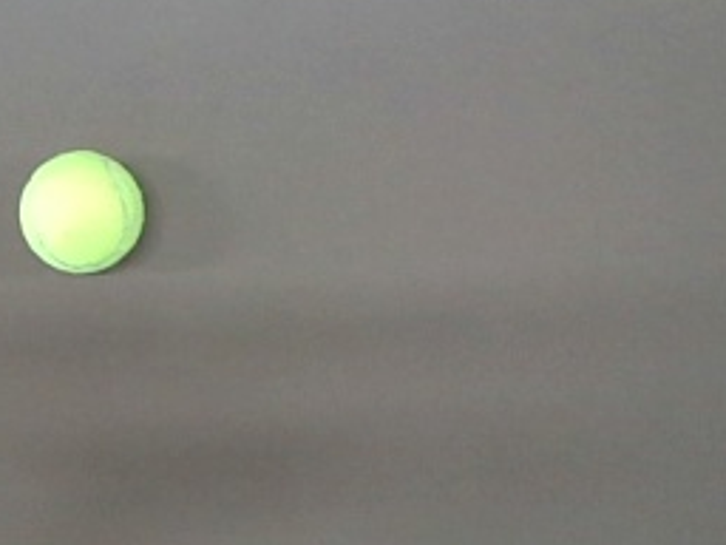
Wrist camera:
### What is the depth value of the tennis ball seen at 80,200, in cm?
58.3

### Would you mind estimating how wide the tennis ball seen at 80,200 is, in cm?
6.5

